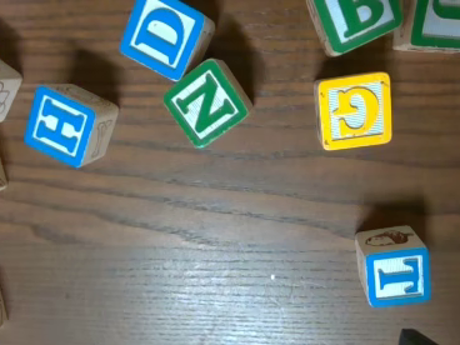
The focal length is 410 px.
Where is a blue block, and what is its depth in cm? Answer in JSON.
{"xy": [61, 118], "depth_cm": 18.9}
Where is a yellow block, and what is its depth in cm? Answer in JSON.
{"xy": [353, 100], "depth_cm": 17.4}
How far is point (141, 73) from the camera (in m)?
0.208
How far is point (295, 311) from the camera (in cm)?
24.7
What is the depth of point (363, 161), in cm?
21.2
